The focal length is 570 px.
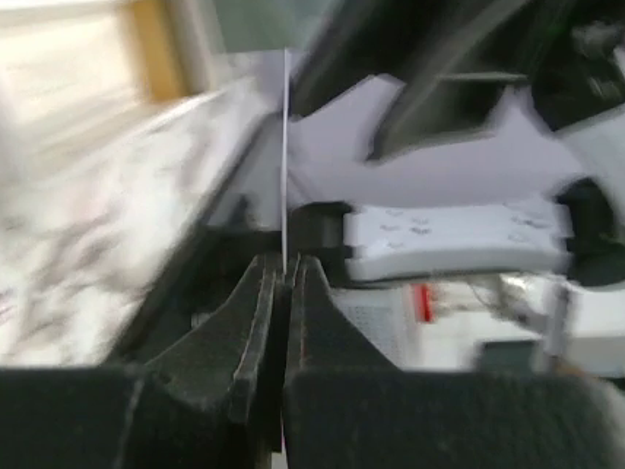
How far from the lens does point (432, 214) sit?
544 millimetres

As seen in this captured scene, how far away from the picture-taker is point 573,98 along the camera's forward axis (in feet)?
1.036

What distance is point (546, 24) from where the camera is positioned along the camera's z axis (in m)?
0.199

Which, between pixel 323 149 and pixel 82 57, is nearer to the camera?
pixel 82 57

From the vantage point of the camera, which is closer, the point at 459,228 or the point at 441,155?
the point at 459,228

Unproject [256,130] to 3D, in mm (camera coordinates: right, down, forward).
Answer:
(-75, -139, 757)

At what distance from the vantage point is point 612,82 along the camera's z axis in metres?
0.315

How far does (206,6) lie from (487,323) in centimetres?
121.0

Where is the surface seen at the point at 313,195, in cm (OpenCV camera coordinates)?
(0.1, -6.4, 92.1)

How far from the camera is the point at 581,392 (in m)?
0.034

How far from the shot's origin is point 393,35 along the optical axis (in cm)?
21.2

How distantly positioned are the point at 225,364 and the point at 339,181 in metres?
0.828

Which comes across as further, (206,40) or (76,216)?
(206,40)

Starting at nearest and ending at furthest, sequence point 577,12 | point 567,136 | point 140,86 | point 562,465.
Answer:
point 562,465
point 577,12
point 567,136
point 140,86

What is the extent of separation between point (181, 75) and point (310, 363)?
0.458 m

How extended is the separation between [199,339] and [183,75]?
0.444 m

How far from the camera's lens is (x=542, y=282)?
1.004 m

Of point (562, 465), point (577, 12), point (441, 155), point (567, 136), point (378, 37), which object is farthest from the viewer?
point (441, 155)

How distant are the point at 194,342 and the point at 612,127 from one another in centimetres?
34.8

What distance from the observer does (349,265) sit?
0.538 m

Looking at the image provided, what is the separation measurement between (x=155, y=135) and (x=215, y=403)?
0.506 m

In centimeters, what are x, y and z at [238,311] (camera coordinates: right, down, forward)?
(-1.3, 1.4, 10.2)

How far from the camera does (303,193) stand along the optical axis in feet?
3.006
